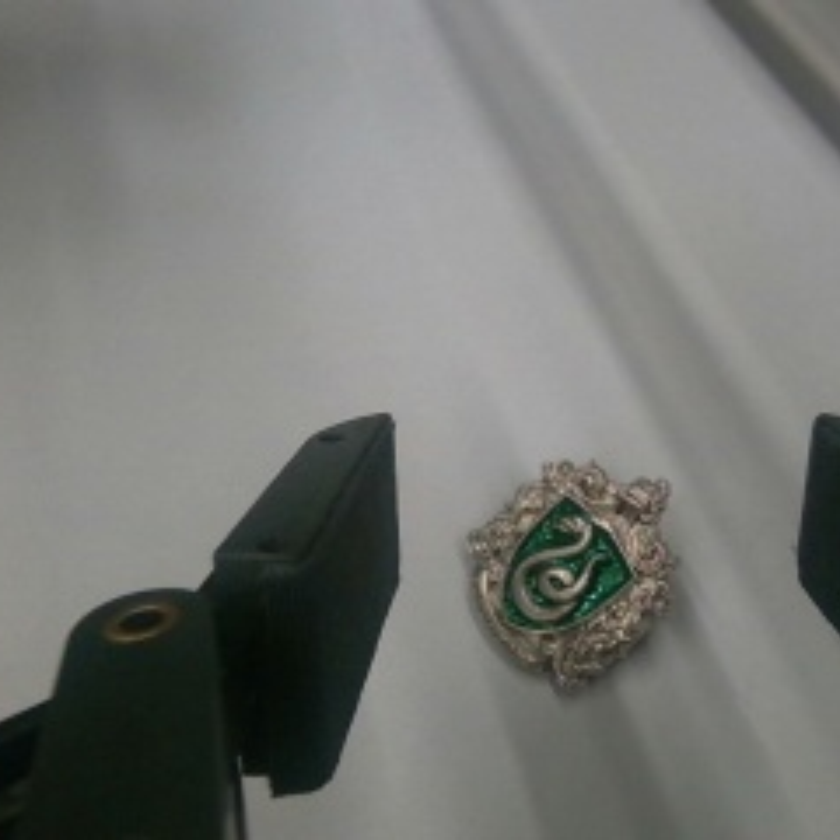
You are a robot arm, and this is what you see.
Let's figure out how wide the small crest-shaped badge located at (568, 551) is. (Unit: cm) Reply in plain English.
About 3.9 cm.

